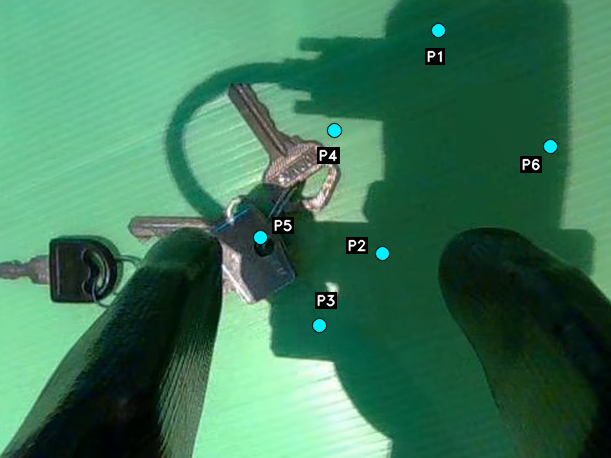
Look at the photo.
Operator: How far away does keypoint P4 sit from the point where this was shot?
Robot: About 5.3 inches.
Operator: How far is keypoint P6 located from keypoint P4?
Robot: It comes to 2.2 inches.
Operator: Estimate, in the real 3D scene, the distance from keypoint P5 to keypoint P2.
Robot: About 1.3 inches, straight-line.
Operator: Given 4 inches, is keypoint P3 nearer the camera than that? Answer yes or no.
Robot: No.
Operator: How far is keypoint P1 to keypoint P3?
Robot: About 3.3 inches, straight-line.
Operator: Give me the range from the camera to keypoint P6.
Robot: Keypoint P6 sits about 5.0 inches away.
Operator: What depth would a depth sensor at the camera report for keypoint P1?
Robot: Depth: 5.1 inches.
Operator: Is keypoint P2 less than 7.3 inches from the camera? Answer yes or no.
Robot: Yes.
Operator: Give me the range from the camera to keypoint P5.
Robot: I'd estimate 5.4 inches.
